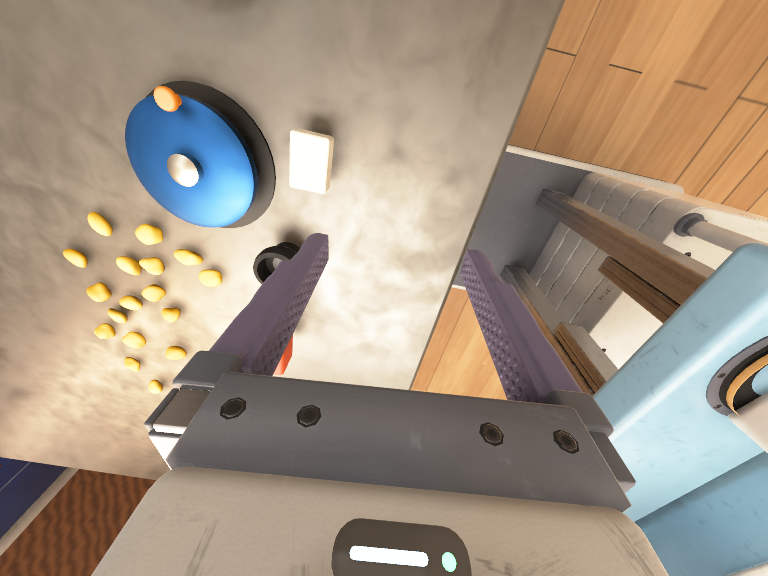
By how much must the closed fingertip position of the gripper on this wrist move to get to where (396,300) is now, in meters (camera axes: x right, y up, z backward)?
(0.017, -0.044, -0.361)

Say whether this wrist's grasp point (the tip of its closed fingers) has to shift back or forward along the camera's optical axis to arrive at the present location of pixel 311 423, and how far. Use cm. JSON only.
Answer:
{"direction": "back", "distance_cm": 11.3}

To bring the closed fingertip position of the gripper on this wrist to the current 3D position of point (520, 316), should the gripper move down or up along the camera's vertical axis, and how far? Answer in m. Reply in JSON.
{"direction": "down", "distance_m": 0.031}

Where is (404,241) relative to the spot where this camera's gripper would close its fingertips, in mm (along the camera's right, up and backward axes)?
(27, 57, -296)

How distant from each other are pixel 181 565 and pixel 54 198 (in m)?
0.690

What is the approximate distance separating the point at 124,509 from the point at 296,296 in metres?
1.845

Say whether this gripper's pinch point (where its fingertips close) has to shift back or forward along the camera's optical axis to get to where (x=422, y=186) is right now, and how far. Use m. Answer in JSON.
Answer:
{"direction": "forward", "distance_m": 0.247}

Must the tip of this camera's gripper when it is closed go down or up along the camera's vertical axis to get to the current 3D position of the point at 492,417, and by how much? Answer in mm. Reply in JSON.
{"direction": "down", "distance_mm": 48}

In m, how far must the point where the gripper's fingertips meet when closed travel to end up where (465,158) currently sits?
0.297

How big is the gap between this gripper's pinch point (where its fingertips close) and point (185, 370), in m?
0.120

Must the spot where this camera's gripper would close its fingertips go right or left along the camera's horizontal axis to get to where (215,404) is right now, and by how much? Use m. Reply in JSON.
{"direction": "left", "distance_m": 0.041}

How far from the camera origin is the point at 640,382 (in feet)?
0.917

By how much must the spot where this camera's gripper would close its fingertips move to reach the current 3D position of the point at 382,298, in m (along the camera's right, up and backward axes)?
(-0.010, -0.040, -0.360)

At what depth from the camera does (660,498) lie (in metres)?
0.365

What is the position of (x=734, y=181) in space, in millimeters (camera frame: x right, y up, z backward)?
(1396, 424, -1104)

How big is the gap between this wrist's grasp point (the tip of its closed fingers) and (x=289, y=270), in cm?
6.8

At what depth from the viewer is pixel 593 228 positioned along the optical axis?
69.0 cm

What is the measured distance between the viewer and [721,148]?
3.432ft

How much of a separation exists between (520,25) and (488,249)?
2.688 feet

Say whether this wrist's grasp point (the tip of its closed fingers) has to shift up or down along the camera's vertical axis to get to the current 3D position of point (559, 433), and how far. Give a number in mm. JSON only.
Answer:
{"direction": "down", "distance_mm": 50}
